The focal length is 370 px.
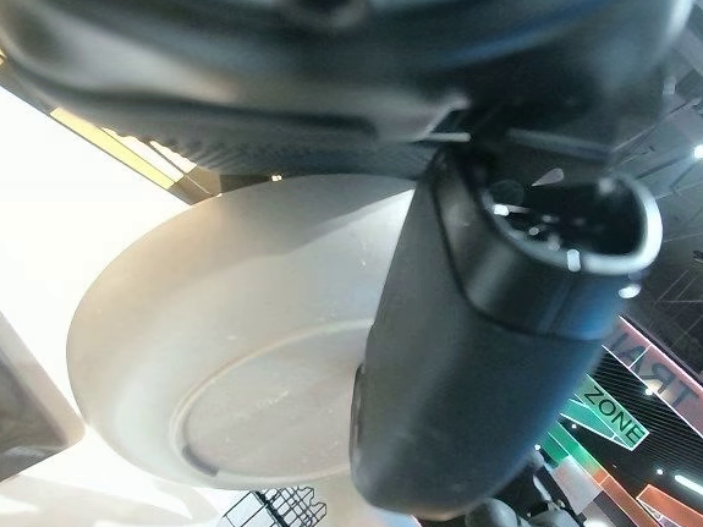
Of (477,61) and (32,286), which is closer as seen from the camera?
(477,61)

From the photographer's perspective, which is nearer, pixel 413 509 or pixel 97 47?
pixel 97 47

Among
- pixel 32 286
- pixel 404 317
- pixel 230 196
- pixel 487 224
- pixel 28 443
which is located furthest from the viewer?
pixel 32 286

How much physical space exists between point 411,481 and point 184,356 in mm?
72

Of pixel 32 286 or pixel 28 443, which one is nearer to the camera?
pixel 28 443

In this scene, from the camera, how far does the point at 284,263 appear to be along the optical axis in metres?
0.109

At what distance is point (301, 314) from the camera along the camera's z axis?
0.366 feet

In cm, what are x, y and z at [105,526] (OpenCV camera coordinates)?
(-11.4, 12.2, 16.9)

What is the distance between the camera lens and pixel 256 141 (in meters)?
0.071

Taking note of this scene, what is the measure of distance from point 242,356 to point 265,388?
0.075ft

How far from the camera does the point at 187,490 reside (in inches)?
9.00

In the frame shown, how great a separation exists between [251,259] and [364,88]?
0.064 m

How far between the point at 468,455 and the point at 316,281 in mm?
60

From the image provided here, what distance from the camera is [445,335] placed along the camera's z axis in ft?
0.195

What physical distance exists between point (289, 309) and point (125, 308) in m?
0.048

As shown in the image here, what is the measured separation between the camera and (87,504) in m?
0.169

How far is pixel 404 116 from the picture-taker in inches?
2.44

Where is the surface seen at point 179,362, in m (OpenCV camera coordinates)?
(-0.052, 0.030, 0.111)

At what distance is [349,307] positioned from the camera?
0.110 m

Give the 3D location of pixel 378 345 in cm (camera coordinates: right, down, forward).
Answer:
(0.6, 1.9, 8.5)

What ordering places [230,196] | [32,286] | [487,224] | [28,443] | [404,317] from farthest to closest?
[32,286], [28,443], [230,196], [404,317], [487,224]

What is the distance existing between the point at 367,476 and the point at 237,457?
0.075 meters

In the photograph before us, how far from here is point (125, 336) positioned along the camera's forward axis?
0.357ft
